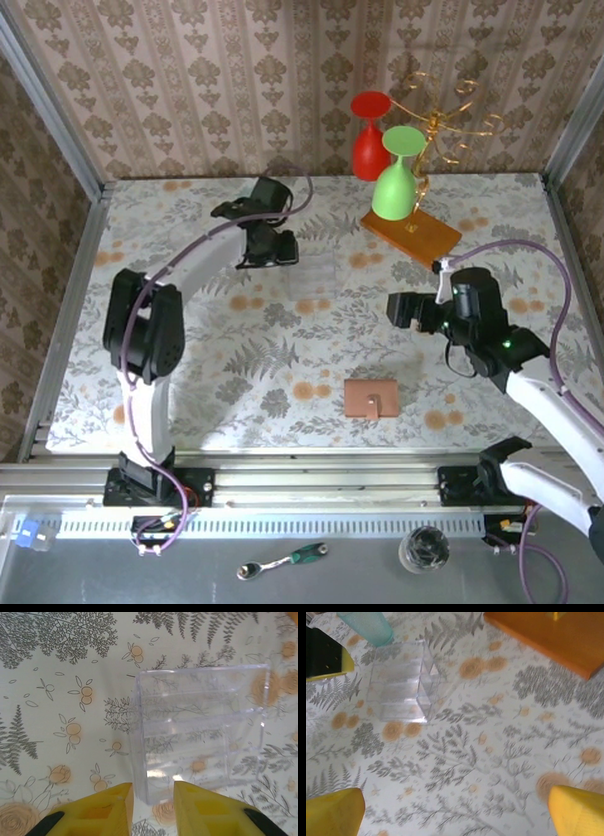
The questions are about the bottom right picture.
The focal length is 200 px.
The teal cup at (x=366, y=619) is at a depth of 38.4cm.
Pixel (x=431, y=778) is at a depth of 28.5cm.
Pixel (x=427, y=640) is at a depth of 40.6cm.
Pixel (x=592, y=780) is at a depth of 21.6cm.
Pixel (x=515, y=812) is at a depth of 23.0cm.
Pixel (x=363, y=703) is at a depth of 40.1cm.
